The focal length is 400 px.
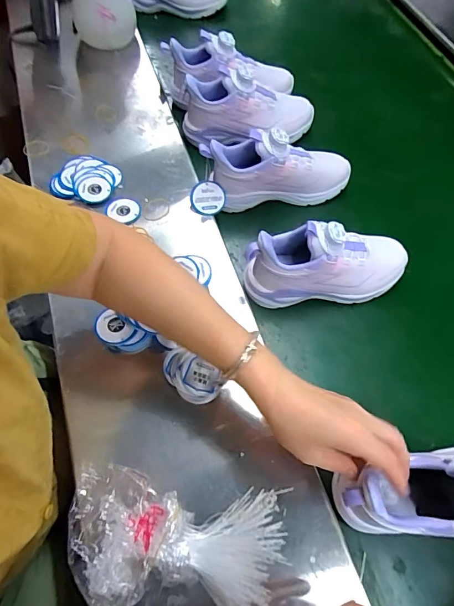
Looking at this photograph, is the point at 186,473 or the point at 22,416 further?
the point at 186,473

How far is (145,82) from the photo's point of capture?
27.93 inches

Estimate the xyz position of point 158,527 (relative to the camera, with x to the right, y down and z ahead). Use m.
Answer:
(-0.063, 0.208, 0.370)

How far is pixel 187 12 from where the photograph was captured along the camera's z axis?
81.6 centimetres

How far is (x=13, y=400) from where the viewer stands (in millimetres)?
309

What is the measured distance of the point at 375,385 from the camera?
49.6 cm

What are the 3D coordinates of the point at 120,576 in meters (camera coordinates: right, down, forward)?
(-0.094, 0.240, 0.351)

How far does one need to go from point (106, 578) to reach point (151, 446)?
0.396ft

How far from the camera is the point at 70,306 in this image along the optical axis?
1.635 ft

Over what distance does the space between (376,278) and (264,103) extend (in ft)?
1.094

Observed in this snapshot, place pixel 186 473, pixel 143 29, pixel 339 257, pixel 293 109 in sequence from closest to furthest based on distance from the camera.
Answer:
pixel 186 473
pixel 339 257
pixel 293 109
pixel 143 29

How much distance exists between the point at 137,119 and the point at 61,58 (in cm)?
20.9

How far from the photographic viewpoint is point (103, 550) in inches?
14.15

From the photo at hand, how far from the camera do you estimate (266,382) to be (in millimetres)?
338

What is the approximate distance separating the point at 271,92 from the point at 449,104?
13.89 inches

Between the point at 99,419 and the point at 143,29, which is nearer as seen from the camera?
the point at 99,419

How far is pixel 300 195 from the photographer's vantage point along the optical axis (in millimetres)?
609

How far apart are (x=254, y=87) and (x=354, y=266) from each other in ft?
1.069

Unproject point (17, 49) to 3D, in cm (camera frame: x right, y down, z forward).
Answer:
(-37.7, -45.8, 71.9)

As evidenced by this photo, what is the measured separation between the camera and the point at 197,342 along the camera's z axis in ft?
1.196

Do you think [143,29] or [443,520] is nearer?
[443,520]

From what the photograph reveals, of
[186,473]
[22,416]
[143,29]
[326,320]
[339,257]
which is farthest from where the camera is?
[143,29]

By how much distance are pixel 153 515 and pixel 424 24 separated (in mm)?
1045
